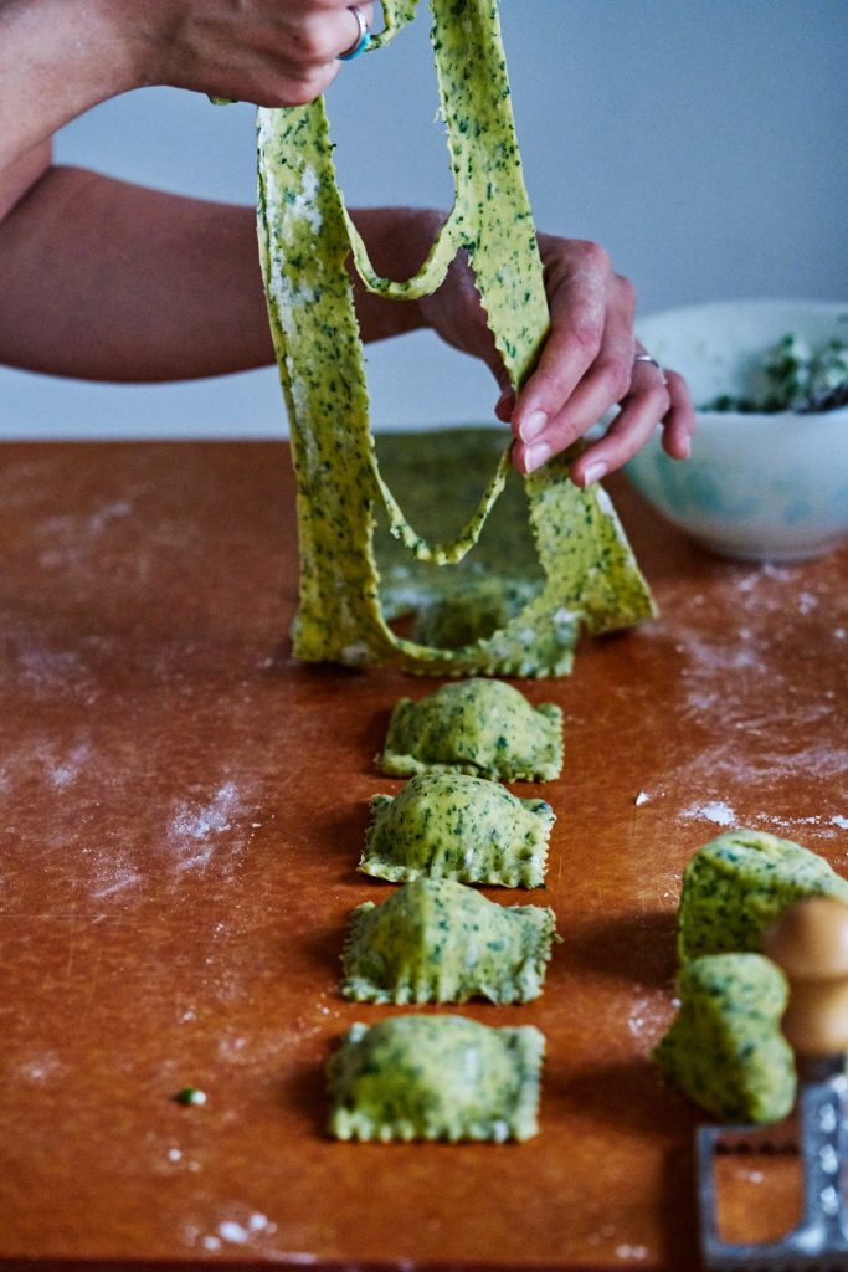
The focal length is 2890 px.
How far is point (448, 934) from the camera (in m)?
0.879
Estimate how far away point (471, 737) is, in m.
0.999
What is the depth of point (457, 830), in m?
0.935
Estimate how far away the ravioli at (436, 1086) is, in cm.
82.3
